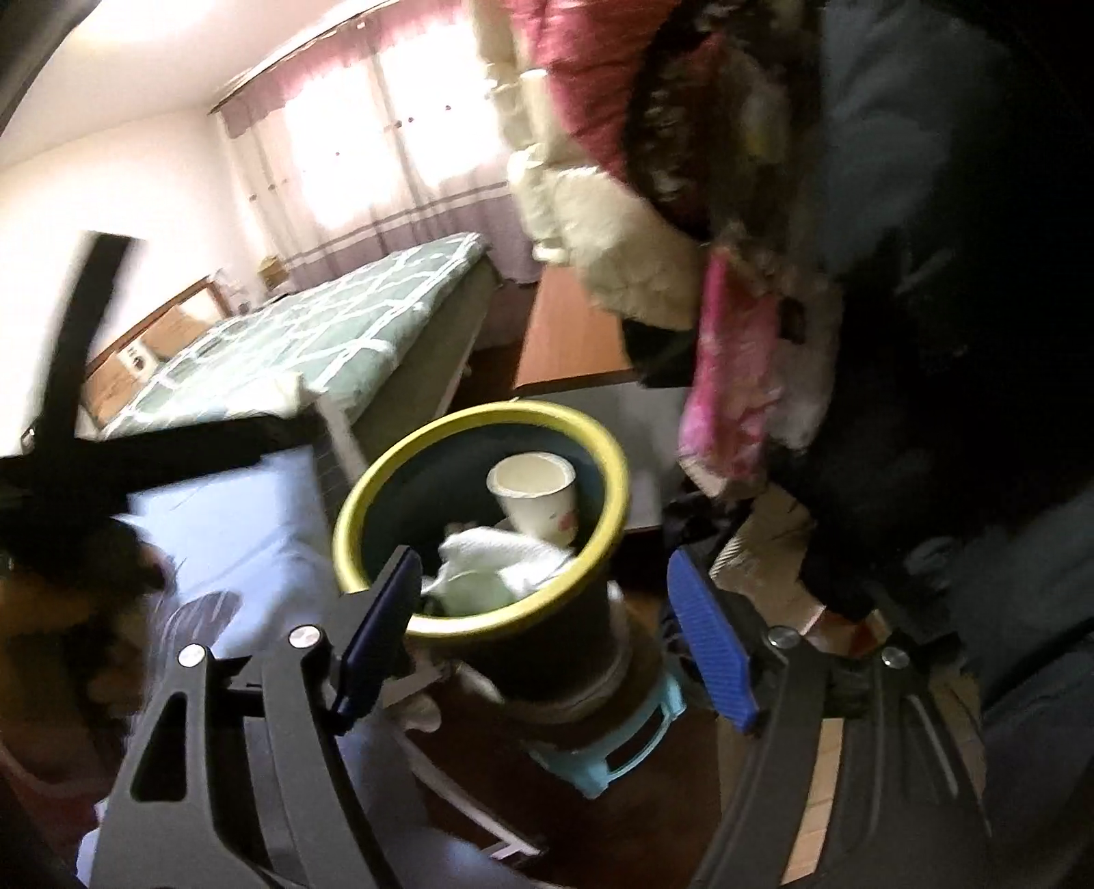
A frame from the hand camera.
will need to grip the cup at 533,485, how wide is it
In millimetres, please. Roughly is fine. Return JSON.
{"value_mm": 66}
Camera-to-yellow-rimmed blue bin at 442,479 range in millimetres? Roughly is fine. Return JSON.
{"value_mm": 401}
